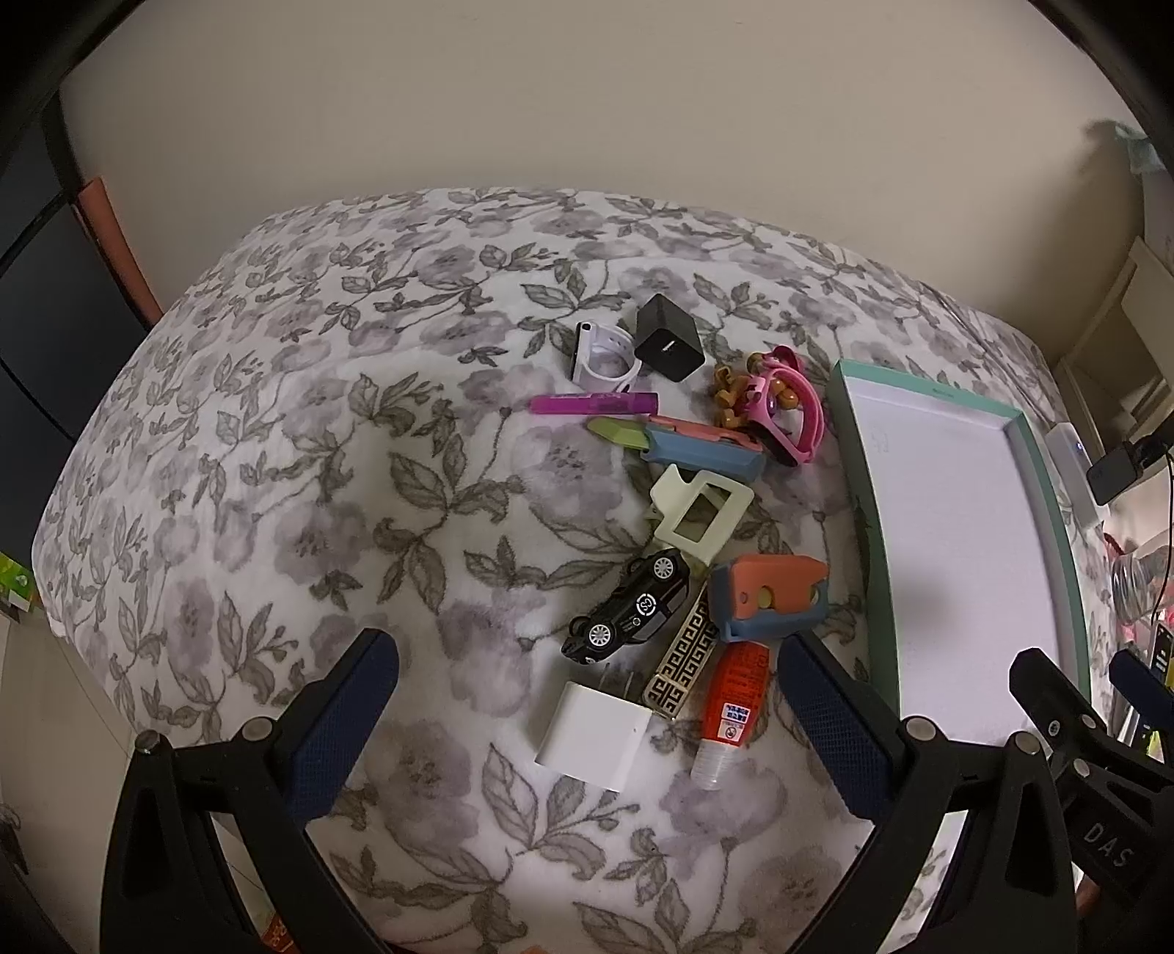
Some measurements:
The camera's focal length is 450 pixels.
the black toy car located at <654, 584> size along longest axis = 3in
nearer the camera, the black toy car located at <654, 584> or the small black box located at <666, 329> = The black toy car
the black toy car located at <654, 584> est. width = 1in
